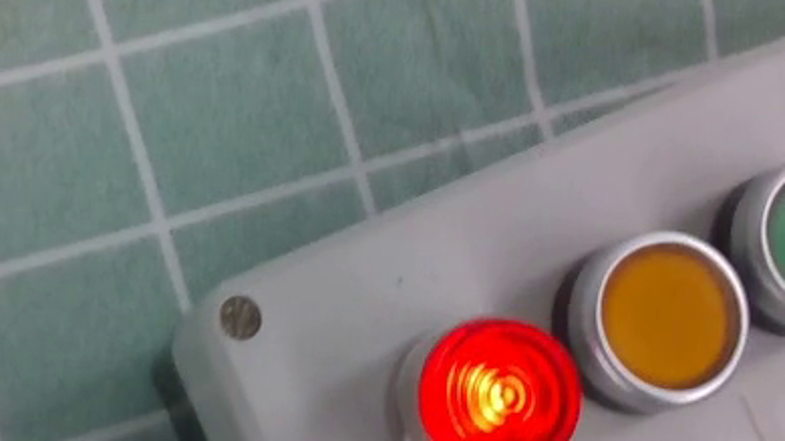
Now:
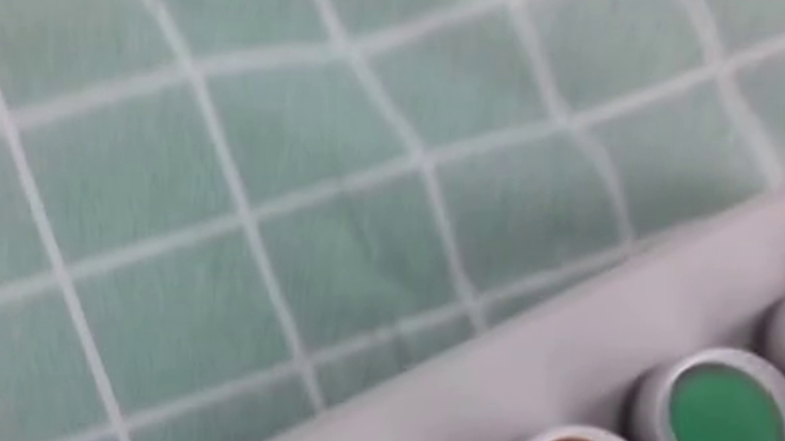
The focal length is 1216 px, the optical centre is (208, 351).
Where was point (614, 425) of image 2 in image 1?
[709, 236]
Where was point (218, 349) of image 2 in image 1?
[271, 146]
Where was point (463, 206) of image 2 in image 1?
[545, 3]
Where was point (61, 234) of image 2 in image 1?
[106, 10]
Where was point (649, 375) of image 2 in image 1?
[750, 184]
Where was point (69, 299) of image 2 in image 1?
[116, 80]
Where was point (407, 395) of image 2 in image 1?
[489, 193]
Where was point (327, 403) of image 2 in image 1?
[384, 211]
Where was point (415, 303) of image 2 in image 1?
[485, 107]
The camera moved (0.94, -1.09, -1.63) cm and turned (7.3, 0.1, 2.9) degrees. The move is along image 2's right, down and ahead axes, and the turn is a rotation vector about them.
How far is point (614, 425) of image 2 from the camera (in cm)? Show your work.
Same point in image 1: (709, 236)
Lens distortion: small
With the camera's turn undone = (709, 236) rotated by (-7.3, -0.1, -2.9) degrees = (701, 366)
Shift in x = 701 - 614 = 87 px
Pixels from centre = 701 - 208 = 493 px
Depth = (focal length * move right - pixels from centre * move ahead) / shift = (1216 * 0.94 - 493 * (-1.63)) / 87 = (1143.04 - (-803.59)) / 87 = 1946.63 / 87 = 22.4 cm
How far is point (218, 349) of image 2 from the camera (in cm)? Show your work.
Same point in image 1: (271, 146)
Lens distortion: small
With the camera's turn undone = (271, 146) rotated by (-7.3, -0.1, -2.9) degrees = (262, 300)
Shift in y = 300 - 349 = -49 px
Pixels from centre = 300 - 351 = -51 px
Depth = (focal length * move down - pixels from centre * move ahead) / shift = (1216 * (-1.09) - (-51) * (-1.63)) / (-49) = (-1325.44 - 83.13) / (-49) = -1408.57 / (-49) = 28.7 cm
